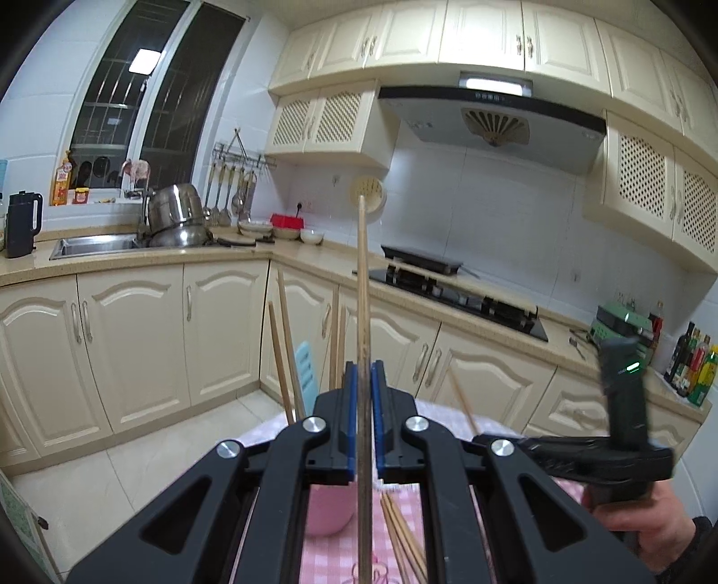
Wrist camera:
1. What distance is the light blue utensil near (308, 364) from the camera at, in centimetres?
25
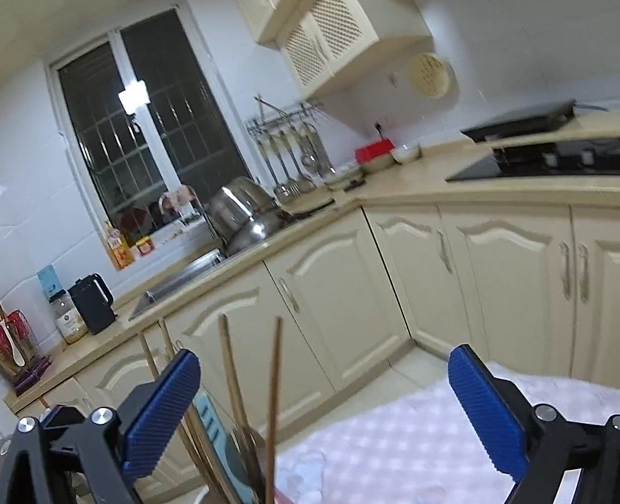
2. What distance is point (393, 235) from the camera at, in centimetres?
109
